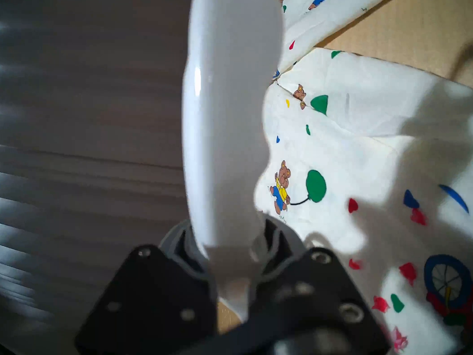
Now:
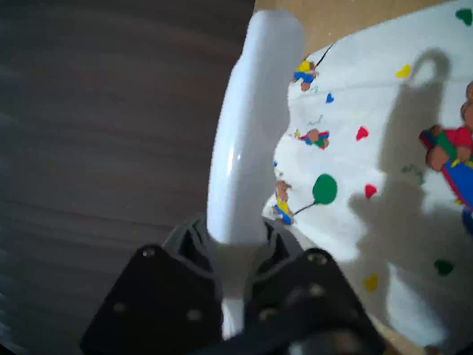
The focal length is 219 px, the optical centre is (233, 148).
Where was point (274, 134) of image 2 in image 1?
moved
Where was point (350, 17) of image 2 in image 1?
out of view
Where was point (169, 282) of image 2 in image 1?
on the gripper
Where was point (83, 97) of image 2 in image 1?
[100, 37]
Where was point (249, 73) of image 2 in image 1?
moved
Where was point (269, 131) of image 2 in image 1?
moved
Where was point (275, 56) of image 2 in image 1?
moved
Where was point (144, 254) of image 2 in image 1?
on the gripper
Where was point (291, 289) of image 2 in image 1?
on the gripper
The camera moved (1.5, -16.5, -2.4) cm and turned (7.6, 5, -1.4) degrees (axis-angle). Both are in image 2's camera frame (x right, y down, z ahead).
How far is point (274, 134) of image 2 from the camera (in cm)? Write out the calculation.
Same point in image 1: it moved, so can't triangulate
Depth by eye ≈ 7.5 cm
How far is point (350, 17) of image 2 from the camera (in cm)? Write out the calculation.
Same point in image 1: out of view, so can't triangulate
Depth by eye ≈ 16.6 cm
